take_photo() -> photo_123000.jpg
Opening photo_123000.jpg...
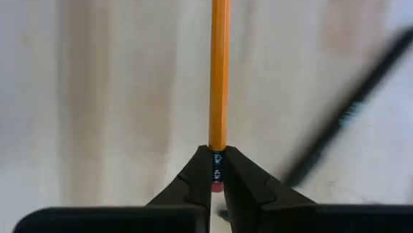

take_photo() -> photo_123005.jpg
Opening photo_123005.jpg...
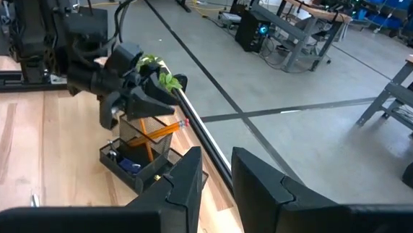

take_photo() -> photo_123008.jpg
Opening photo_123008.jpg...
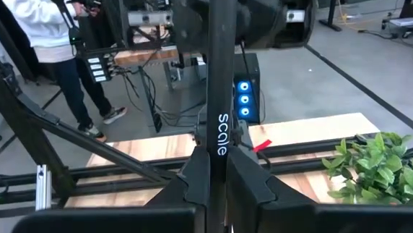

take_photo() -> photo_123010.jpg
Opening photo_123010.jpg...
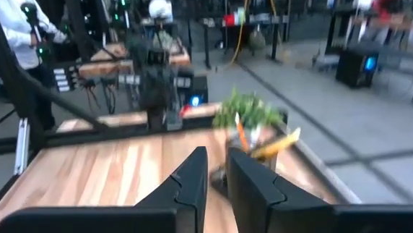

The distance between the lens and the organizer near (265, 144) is 475 millimeters.
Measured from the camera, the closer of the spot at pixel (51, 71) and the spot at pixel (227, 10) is the spot at pixel (51, 71).
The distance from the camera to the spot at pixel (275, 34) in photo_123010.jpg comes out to 4676 millimeters.
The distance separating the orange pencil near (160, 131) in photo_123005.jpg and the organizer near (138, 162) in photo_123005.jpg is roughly 94 millimeters.
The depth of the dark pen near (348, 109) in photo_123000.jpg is 166 millimeters.
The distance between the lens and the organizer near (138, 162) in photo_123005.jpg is 492 millimeters.
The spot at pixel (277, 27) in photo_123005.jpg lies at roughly 3426 millimeters from the camera.
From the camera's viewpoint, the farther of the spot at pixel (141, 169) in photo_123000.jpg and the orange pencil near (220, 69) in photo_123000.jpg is the spot at pixel (141, 169) in photo_123000.jpg.
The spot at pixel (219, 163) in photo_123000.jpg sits 100 millimeters from the camera.
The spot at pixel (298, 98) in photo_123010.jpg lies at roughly 3037 millimeters from the camera.
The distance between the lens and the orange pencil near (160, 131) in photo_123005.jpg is 455 millimeters.
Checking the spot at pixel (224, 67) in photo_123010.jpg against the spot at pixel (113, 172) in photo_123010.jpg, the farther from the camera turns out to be the spot at pixel (224, 67) in photo_123010.jpg.
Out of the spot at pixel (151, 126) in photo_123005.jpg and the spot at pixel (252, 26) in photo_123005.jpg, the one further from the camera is the spot at pixel (252, 26) in photo_123005.jpg.
